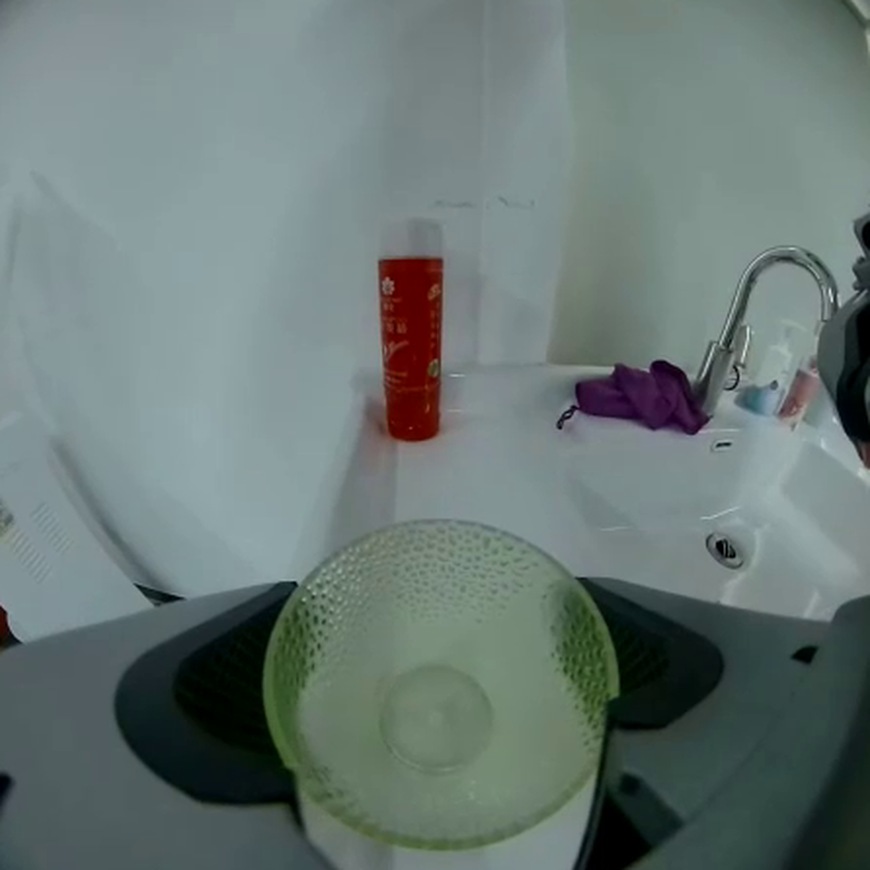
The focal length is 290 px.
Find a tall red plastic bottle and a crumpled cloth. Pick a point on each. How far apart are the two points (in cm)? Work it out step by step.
Tall red plastic bottle: pixel (408, 354), depth ≈ 26.2 cm
Crumpled cloth: pixel (642, 395), depth ≈ 33.3 cm
Gap in the image plane ≈ 28.3 cm
Depth gap = 33.3 − 26.2 = 7.1 cm
Straight-line distance = √(gap in the image plane² + depth gap²) = √(28.3² + 7.1²) = 29.2 cm
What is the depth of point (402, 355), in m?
0.26
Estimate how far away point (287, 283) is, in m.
0.31
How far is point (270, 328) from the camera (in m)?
0.34
